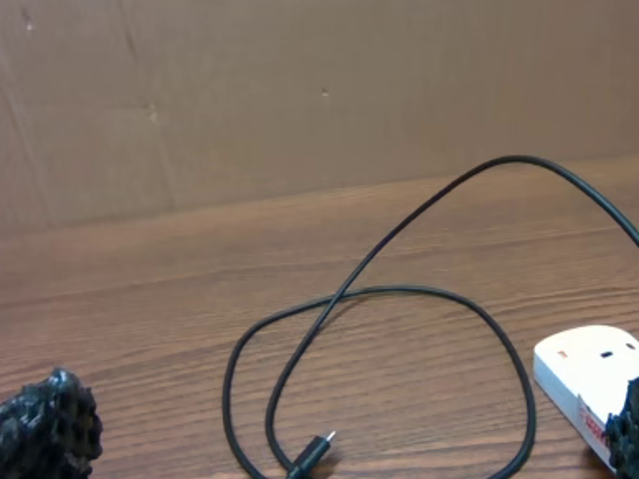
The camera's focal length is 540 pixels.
Prompt: State the distance between the gripper fingertips and the socket seen at (x=600, y=365). Tell me briefly.
Response: roughly 25.9 centimetres

Prompt: Please report the distance between the fingertips and the plug seen at (x=319, y=448). Tell me briefly.
Response: 21.6 centimetres away.

